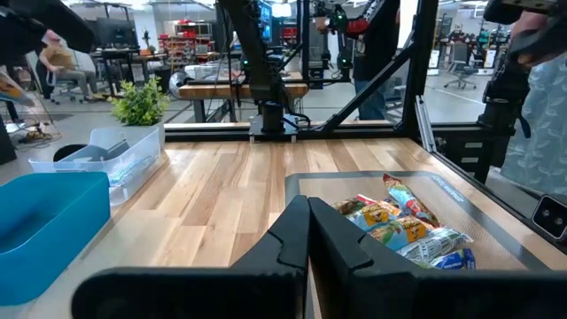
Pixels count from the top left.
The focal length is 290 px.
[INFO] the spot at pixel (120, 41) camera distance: 153.2 in
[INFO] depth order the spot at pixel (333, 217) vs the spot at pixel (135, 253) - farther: the spot at pixel (135, 253)
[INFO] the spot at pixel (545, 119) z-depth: 57.6 in
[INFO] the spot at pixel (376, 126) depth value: 30.6 in
